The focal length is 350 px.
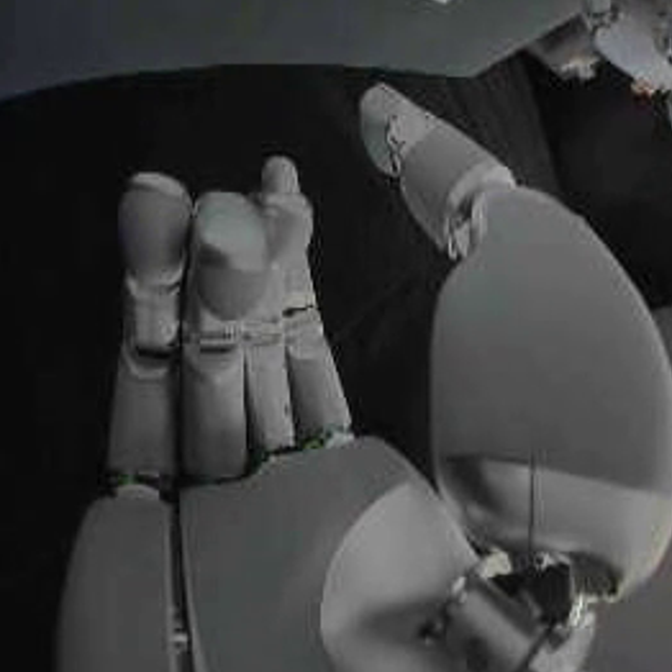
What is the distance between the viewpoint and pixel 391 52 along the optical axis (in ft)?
1.32

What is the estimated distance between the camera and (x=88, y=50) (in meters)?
0.16

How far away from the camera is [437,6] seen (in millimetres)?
313

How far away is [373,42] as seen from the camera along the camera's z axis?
0.35 m

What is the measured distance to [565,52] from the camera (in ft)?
4.54
